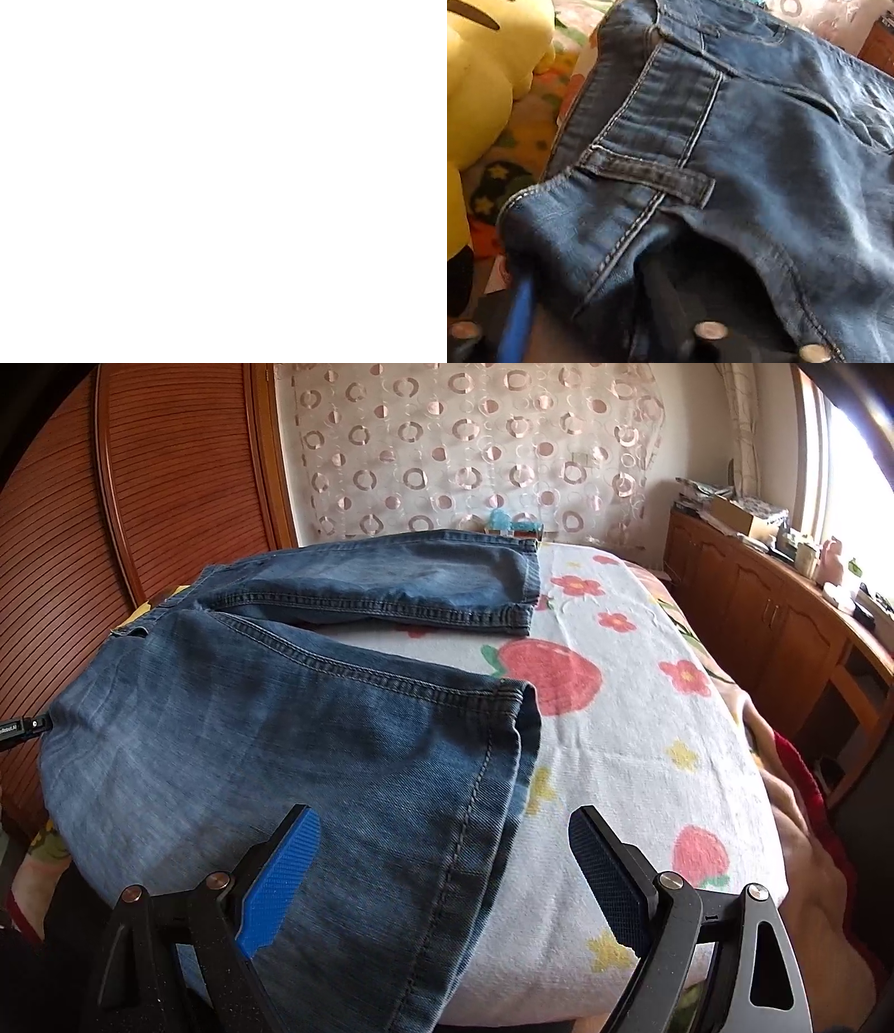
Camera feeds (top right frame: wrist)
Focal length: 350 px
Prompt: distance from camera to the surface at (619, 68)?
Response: 19.7 cm, roughly.

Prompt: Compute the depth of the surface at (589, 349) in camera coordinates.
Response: About 10.5 cm from the camera.

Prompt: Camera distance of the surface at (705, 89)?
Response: 18.1 cm or so.

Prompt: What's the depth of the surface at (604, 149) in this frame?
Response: It's 14.8 cm away.

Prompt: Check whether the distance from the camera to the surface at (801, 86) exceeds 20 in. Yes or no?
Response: No

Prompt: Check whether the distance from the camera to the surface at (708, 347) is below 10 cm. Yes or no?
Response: Yes

